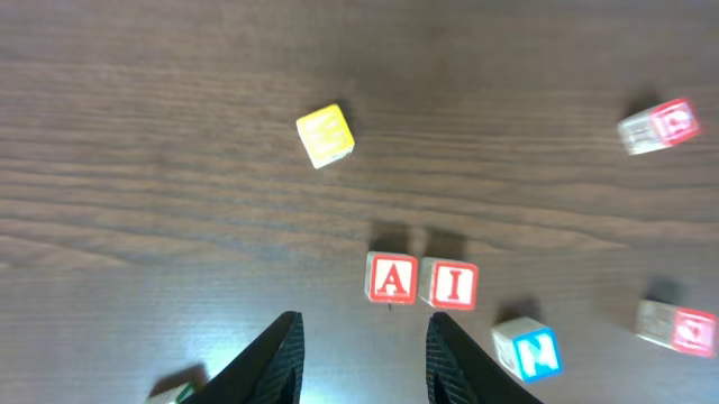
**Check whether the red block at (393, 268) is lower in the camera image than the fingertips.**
No.

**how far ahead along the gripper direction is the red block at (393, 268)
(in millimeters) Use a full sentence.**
The remaining forward travel before the fingers are even with the red block at (393, 268) is 124 millimeters.

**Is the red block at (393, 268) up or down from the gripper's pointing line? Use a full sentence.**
For pointing at the red block at (393, 268), the required vertical shift in gripper coordinates is down.

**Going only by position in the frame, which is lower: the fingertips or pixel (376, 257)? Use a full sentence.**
The fingertips are lower in the frame.

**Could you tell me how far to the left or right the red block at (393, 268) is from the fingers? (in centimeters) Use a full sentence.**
Laterally, the red block at (393, 268) lies away from the gripper tips by 2.1 centimeters to the right.

